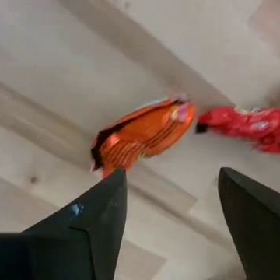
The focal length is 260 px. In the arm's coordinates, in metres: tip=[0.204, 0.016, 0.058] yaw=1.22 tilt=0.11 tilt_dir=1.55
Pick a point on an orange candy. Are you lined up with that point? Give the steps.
Orange candy: at (141, 136)
Going straight down, the gripper lands at: (164, 143)
Offset right in the image: about -0.014 m
Offset up in the image: about 0.003 m
Image right, in the arm's axes = (cos(yaw), sin(yaw)) = (cos(1.22), sin(1.22)) = (0.344, 0.939)
Image up, in the arm's axes = (-sin(yaw), cos(yaw)) = (-0.939, 0.344)
Move = offset right * image right + offset up * image up = -0.014 * (0.344, 0.939) + 0.003 * (-0.939, 0.344) = (-0.008, -0.012) m
Goal = tip + move = (0.204, 0.016) + (-0.008, -0.012) = (0.196, 0.004) m
Length of the move = sqrt((-0.008)^2 + (-0.012)^2) = 0.014 m
Lined up (within 0.02 m)? 0.014 < 0.02, so yes
